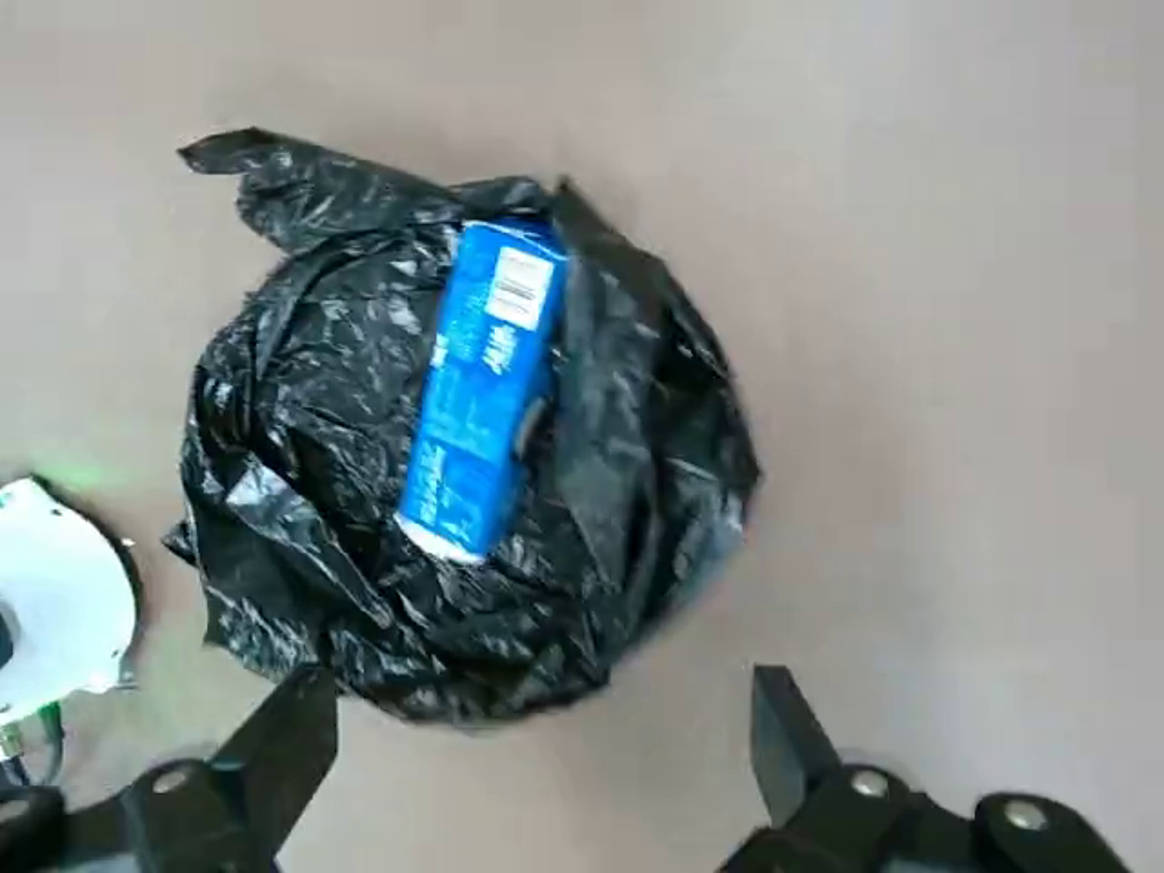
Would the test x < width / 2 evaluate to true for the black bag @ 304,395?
yes
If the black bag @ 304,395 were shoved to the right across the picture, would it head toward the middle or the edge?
the middle
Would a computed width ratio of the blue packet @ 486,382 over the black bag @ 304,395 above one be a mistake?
yes
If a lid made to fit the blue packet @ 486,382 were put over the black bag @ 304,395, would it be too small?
yes
